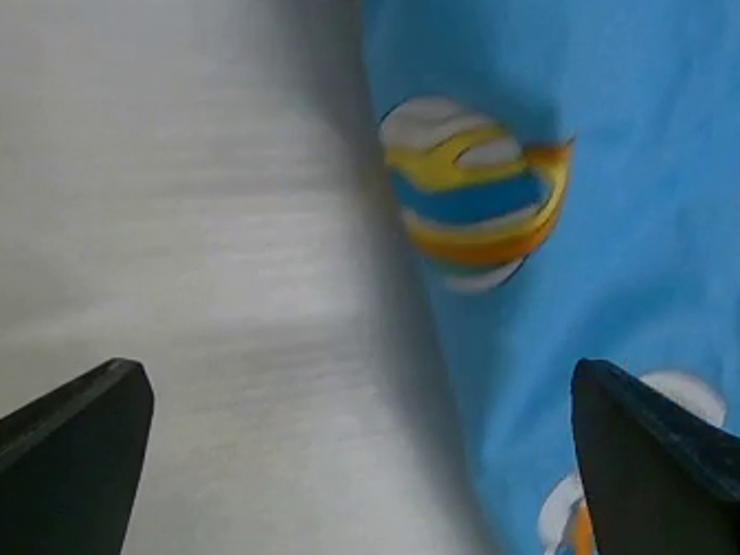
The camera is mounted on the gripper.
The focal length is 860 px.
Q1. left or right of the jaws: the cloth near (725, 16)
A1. Right

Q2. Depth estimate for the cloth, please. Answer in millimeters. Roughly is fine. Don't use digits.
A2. One hundred eighty millimetres

